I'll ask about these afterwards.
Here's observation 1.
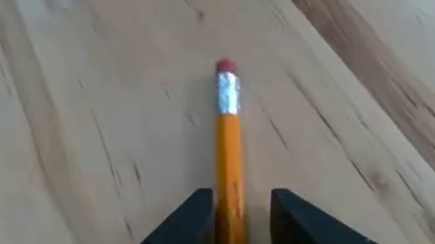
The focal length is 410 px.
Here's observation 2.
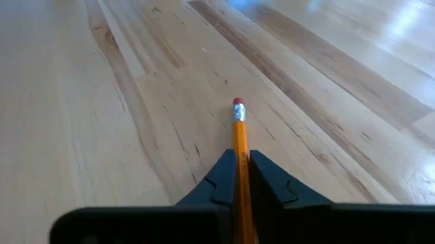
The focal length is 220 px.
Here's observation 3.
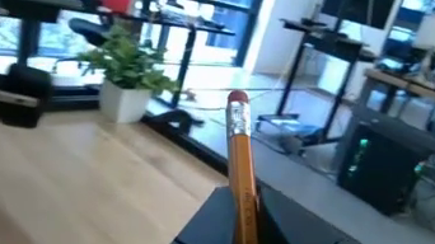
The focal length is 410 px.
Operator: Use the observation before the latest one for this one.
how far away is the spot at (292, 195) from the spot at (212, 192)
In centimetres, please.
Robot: 2.3 cm
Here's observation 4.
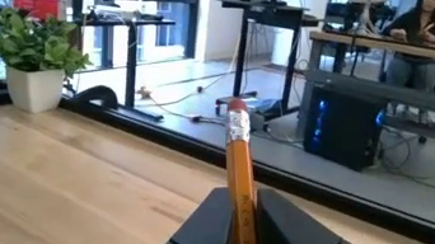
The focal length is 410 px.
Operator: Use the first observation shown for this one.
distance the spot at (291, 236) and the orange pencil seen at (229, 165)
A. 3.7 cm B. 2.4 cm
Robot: B
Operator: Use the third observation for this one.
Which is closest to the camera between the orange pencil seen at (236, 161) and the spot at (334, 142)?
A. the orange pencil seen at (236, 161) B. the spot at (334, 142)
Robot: A
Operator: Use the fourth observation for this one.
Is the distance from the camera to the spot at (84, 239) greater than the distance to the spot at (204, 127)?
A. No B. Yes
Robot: A
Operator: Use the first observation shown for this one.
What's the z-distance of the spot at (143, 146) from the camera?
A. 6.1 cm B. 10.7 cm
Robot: B
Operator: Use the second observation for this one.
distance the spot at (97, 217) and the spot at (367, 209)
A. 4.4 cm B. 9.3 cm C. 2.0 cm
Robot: A
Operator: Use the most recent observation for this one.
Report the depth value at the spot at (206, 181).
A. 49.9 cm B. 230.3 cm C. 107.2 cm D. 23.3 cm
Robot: A
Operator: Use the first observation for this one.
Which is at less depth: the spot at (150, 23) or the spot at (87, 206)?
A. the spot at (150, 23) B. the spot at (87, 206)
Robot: B
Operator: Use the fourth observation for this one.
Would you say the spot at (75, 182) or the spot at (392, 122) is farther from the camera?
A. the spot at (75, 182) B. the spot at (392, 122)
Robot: B
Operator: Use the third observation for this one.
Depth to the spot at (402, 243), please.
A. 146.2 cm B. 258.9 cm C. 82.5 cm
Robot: B
